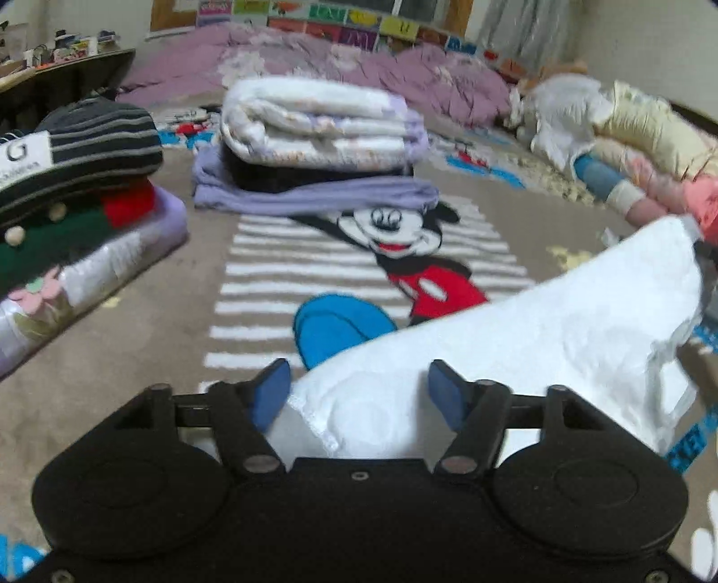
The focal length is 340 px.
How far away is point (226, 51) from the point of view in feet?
3.083

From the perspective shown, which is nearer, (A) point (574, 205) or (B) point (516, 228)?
(B) point (516, 228)

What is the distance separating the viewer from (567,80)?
0.940 m

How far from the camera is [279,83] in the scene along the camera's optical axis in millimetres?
295

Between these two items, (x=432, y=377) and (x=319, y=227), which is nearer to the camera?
(x=432, y=377)

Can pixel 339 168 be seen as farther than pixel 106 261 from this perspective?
Yes

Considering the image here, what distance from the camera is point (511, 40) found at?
48.83 inches

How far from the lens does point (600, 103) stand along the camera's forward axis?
715mm

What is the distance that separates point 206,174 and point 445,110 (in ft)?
3.715

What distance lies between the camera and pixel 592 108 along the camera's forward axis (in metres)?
0.734

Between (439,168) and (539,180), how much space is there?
34.1 cm

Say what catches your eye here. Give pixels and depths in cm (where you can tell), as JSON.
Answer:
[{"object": "Mickey Mouse bedspread", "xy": [359, 264], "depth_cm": 27.8}, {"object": "white cloth", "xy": [539, 341]}]

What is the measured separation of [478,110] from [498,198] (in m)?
0.863

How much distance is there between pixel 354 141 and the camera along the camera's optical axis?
12.83 inches

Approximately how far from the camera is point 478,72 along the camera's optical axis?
3.829ft

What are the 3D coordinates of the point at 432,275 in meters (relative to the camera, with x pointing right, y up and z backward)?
(0.063, 0.012, -0.287)

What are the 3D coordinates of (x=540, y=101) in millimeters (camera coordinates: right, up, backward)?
(700, 729, -1009)

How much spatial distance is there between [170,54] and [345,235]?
1319 millimetres
